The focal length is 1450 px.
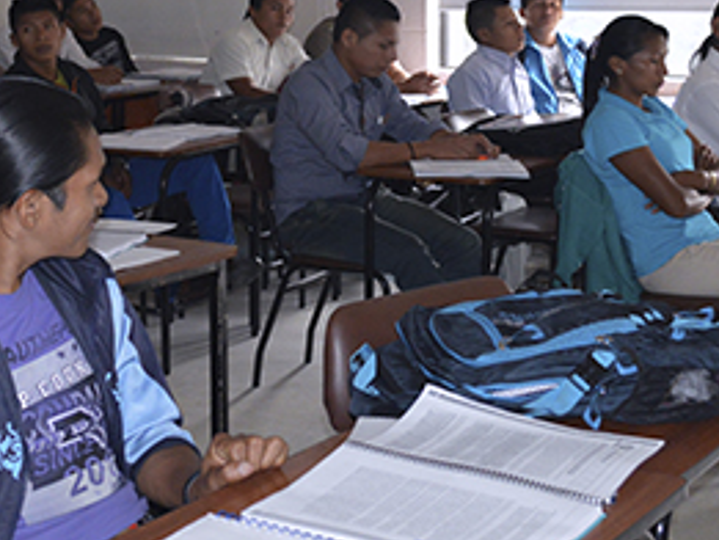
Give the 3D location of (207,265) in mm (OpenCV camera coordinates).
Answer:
(-315, -8, 3005)

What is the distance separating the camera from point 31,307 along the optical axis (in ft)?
5.82

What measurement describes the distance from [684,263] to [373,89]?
4.97ft

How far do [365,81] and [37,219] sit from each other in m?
3.09

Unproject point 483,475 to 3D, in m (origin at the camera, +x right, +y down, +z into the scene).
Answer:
(0.13, 0.22, 1.59)

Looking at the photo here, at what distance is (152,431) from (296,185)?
2.57 m

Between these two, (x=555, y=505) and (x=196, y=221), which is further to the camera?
(x=196, y=221)

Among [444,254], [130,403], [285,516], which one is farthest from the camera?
[444,254]

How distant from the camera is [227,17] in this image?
7.77m

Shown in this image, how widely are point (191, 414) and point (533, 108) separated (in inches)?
106

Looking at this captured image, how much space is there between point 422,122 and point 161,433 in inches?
121

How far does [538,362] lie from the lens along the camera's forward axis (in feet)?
6.13

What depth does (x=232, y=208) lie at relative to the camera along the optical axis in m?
5.10

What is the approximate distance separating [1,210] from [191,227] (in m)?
3.39

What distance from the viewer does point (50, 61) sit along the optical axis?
5.43 meters

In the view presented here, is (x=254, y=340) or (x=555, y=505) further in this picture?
(x=254, y=340)

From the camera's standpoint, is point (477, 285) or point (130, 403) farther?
point (477, 285)

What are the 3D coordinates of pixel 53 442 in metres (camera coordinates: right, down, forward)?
(-0.37, 0.21, 1.73)

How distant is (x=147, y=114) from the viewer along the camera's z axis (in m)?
6.80

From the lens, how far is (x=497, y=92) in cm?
594

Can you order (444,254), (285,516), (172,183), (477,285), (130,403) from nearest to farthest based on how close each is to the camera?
(285,516)
(130,403)
(477,285)
(444,254)
(172,183)

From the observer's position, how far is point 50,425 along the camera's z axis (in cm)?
173

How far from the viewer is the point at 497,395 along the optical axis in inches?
73.7
